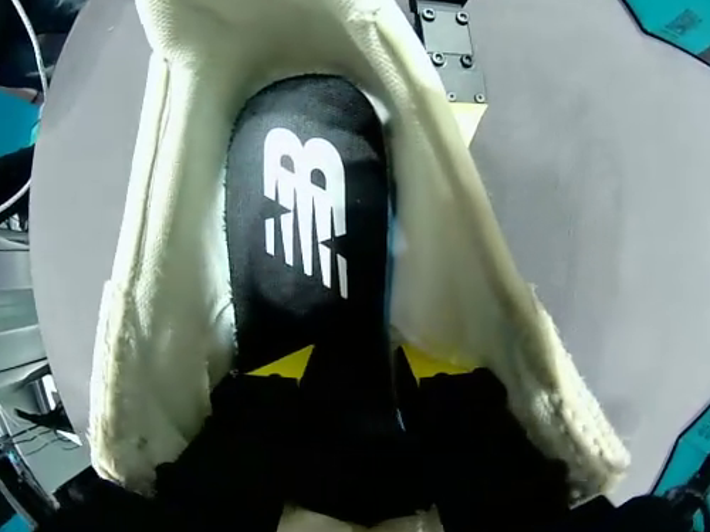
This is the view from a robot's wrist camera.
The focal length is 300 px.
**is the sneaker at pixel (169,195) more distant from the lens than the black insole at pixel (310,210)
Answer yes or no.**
No.

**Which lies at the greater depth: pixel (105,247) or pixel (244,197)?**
Pixel (105,247).

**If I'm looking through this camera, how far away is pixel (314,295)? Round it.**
Around 4 in.

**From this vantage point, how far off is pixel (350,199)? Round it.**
Around 4 in.

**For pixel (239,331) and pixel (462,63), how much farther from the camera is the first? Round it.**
Around 1 in.

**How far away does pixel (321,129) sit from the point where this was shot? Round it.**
Around 4 in.

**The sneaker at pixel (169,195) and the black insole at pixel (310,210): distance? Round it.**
Around 2 in.

